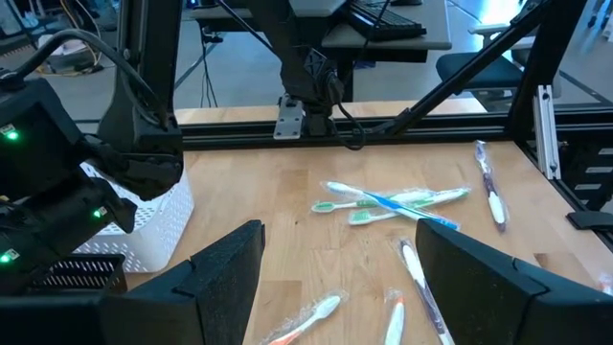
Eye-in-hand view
Guess how far the spot at (409, 228) is from the lens. Reply in plain English.
I'd estimate 41.7 cm.
Would the spot at (466, 180) be farther from the viewpoint than the spot at (470, 299)? Yes or no?
yes
Report the depth value at the spot at (308, 20). Reply in plain English.
I'd estimate 87.7 cm.
What's the 3D distance the spot at (592, 86) to the spot at (409, 228)? Reply in plain English.
I'd say 317.1 cm.
